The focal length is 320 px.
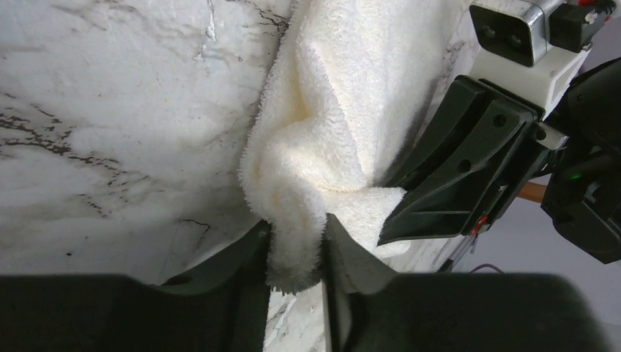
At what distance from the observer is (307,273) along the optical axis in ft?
0.402

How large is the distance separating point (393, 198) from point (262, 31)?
0.119 m

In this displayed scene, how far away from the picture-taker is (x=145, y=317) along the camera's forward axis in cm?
3.9

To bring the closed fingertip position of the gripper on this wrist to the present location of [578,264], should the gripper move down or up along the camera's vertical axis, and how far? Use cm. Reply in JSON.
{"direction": "down", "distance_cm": 16.0}

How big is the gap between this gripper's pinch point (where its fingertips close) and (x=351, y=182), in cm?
3.3

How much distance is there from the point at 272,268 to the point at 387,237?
0.354 ft

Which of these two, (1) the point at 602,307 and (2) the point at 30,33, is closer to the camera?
(2) the point at 30,33

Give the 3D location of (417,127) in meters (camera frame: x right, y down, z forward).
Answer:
(0.080, -0.040, 0.245)

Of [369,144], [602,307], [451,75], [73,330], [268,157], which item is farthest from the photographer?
[602,307]

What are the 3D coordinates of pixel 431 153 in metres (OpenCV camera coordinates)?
(0.078, -0.017, 0.209)

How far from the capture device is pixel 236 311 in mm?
70

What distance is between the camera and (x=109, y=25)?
0.286ft

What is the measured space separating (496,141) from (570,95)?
0.099 metres

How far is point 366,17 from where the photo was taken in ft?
0.498

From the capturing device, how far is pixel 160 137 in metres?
0.108

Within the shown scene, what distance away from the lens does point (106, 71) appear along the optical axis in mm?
90

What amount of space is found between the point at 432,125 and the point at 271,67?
127 mm

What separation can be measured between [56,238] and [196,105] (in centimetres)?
6.0

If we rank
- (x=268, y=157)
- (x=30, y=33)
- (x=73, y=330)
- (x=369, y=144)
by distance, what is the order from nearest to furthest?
(x=73, y=330), (x=30, y=33), (x=268, y=157), (x=369, y=144)

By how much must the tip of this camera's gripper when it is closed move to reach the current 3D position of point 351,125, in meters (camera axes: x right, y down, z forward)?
(0.027, -0.046, 0.013)

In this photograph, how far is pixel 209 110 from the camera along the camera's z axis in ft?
0.391

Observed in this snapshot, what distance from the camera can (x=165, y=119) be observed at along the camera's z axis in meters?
0.107

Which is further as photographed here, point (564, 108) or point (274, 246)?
point (564, 108)

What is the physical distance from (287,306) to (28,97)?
6.75 inches

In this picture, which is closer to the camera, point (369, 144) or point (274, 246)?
point (274, 246)

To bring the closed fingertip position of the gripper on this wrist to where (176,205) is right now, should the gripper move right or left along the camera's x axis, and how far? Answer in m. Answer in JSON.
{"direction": "left", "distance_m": 0.045}

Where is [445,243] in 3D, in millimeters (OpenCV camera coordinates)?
(229, 109, 547)
